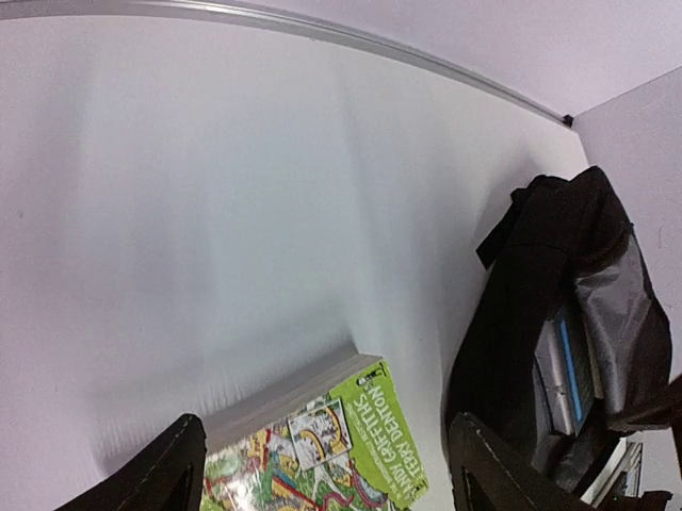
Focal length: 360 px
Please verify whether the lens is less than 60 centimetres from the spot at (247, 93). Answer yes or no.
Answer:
yes
